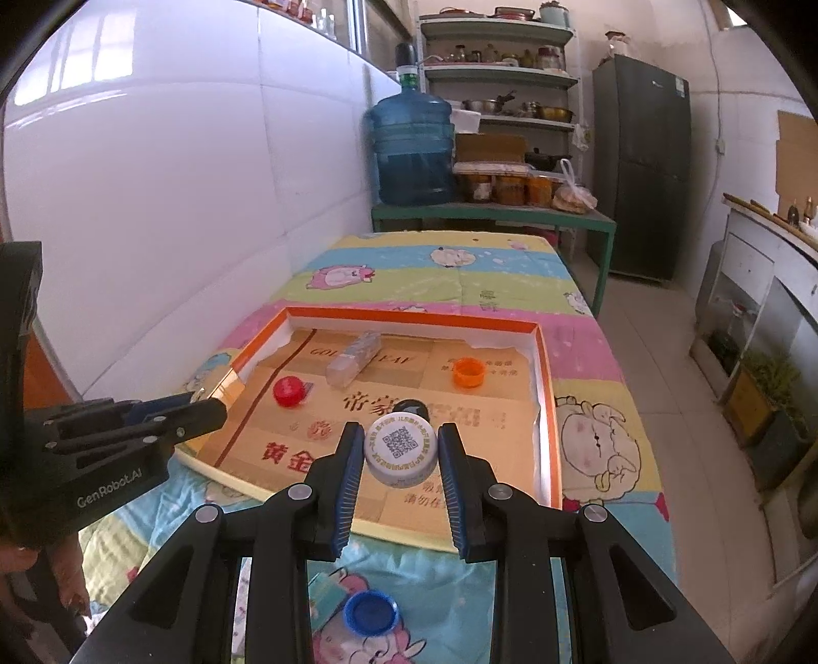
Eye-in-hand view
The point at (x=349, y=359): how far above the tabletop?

2.7cm

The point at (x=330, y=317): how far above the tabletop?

2.2cm

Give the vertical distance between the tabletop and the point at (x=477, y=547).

12.5cm

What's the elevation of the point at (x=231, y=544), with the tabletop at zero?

12.9cm

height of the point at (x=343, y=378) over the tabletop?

1.9cm

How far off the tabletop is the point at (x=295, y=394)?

1.7cm

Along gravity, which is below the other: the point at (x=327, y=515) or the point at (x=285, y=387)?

the point at (x=285, y=387)

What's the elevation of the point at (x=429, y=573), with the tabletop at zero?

0.0cm

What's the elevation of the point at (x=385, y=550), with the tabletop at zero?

0.0cm

